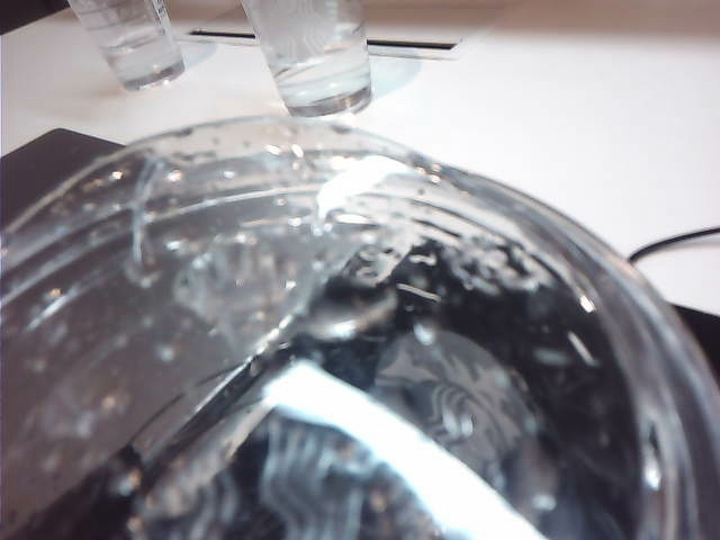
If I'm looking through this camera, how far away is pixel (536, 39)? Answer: ~15.4 in.
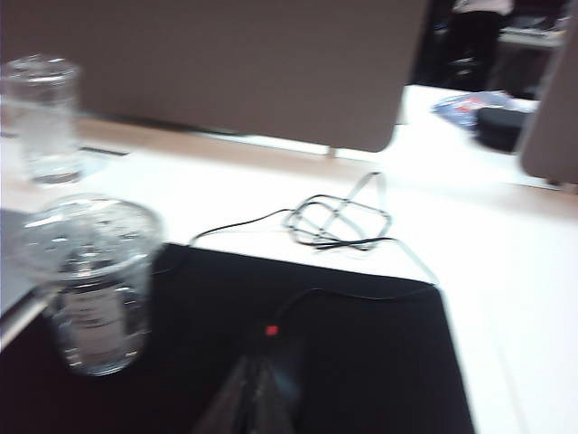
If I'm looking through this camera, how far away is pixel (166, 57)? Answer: ~27.3 in.
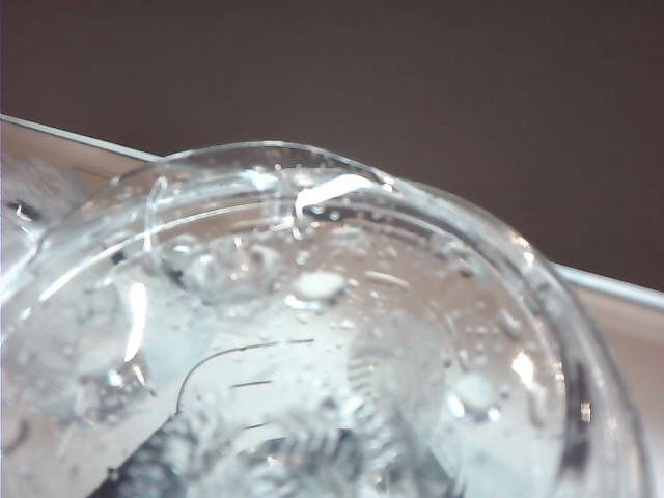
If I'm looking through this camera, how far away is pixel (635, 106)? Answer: ~9.8 in.
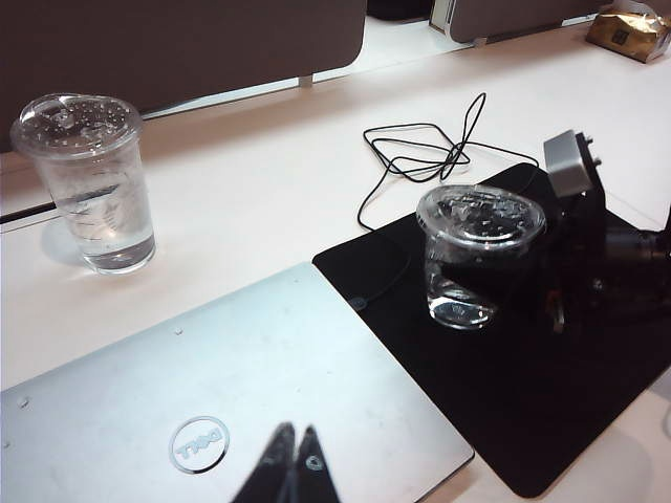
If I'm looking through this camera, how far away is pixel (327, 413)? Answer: ~14.1 in.
